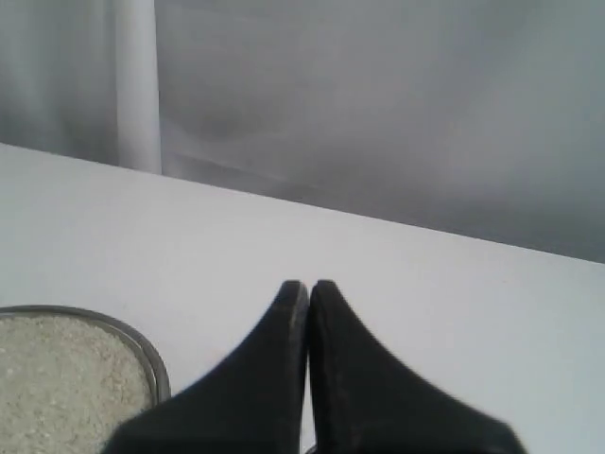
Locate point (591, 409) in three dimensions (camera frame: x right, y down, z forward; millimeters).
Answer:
(217, 150, 352)

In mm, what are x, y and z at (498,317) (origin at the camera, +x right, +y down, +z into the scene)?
(185, 102, 442)

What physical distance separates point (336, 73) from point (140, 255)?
1.123 ft

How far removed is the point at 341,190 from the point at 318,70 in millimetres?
181

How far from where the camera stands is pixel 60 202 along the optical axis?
1.850ft

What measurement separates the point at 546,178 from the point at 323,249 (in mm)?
328

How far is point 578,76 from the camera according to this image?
21.88 inches

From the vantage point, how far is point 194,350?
0.37 metres

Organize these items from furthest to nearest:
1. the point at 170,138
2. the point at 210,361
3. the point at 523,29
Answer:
the point at 170,138 > the point at 523,29 > the point at 210,361

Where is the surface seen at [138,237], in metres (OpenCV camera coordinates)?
(-0.178, 0.032, 0.510)

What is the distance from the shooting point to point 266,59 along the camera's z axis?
0.64 metres

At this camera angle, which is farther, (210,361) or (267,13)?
(267,13)

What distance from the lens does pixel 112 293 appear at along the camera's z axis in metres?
0.42

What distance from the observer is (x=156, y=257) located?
480mm

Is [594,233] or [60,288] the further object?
[594,233]

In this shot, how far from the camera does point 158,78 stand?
688 mm

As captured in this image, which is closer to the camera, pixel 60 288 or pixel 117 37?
pixel 60 288

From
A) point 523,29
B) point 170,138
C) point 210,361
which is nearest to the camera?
point 210,361

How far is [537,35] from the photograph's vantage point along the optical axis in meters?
0.55

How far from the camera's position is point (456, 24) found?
1.835ft

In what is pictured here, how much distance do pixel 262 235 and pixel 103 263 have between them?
0.555 ft

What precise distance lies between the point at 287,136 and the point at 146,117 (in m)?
0.21

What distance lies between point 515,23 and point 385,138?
0.20m
